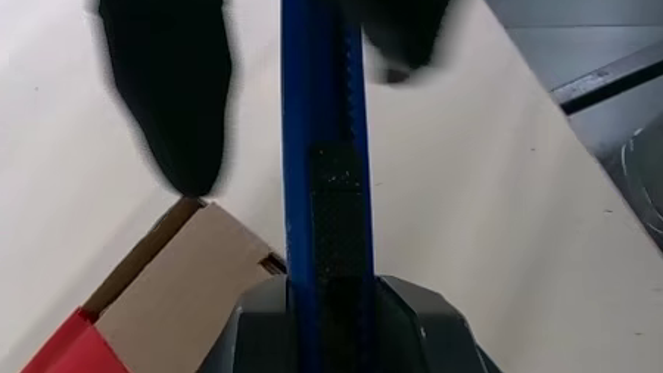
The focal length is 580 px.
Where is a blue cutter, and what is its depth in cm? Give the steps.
Location: (324, 126)
Edge pixels: (285, 192), (369, 189)
Size in the image = sqrt((369 - 285)**2 + (192 - 189)**2) = 84 px
Actual size ~ 1.4 cm
Distance = focal length * actual size / size in the image = 580 * 1.4 / 84 = 9.7 cm
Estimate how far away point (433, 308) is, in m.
0.08
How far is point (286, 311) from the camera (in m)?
0.08
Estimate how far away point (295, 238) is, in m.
0.10
